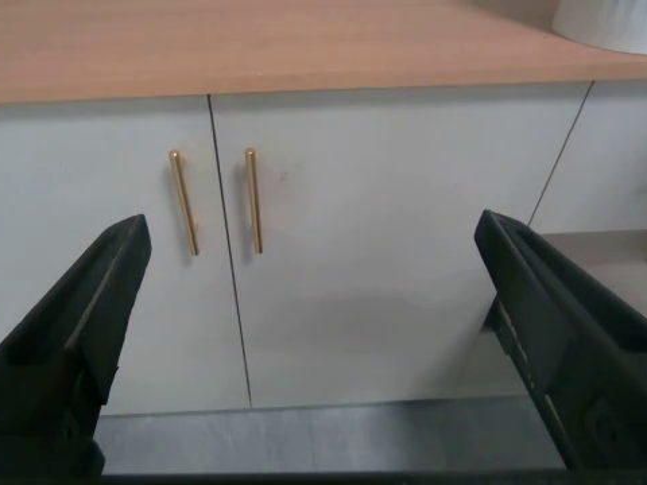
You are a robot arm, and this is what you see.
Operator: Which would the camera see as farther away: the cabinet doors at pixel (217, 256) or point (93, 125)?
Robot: The cabinet doors at pixel (217, 256)
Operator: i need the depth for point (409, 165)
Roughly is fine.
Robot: Approx. 51 cm
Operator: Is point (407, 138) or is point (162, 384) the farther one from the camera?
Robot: Point (162, 384)
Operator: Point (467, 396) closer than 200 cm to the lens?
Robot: Yes
